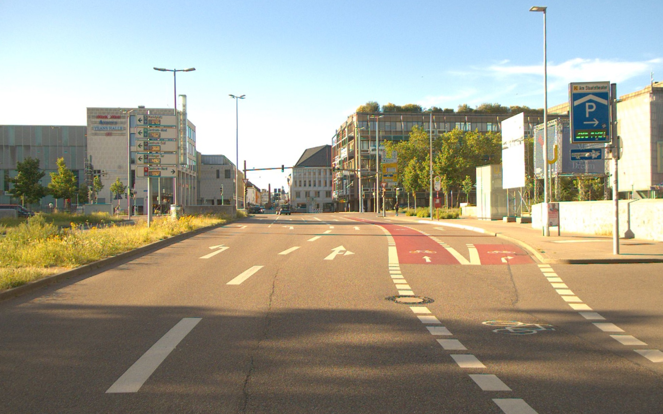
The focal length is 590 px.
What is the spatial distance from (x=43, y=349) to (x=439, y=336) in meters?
4.28

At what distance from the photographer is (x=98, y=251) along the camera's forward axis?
13806mm

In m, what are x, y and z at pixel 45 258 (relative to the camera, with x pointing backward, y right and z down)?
(-12.64, -6.13, 1.05)

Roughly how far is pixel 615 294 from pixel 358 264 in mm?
5881

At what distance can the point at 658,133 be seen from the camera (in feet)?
228

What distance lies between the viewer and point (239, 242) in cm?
2079

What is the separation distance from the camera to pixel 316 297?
371 inches

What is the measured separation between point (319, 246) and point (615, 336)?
1290 cm

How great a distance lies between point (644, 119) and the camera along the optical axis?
69887mm

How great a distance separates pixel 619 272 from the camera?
12.0 metres

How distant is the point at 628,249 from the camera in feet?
51.6

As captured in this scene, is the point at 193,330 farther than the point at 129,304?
No

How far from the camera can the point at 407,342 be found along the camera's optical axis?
259 inches

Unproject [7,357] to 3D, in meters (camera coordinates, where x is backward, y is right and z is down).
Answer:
(-5.76, -3.16, 1.39)

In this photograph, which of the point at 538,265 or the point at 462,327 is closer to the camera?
the point at 462,327

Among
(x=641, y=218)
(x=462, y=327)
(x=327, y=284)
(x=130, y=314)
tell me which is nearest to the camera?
(x=462, y=327)

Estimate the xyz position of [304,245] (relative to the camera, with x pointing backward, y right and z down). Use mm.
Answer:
(-19572, -895, 1232)

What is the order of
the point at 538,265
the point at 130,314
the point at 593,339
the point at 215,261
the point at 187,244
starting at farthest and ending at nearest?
1. the point at 187,244
2. the point at 215,261
3. the point at 538,265
4. the point at 130,314
5. the point at 593,339

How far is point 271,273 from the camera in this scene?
40.0 ft

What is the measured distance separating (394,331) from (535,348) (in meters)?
1.61

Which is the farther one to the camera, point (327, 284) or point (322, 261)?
point (322, 261)

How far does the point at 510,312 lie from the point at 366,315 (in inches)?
81.6

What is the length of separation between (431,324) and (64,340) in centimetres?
431
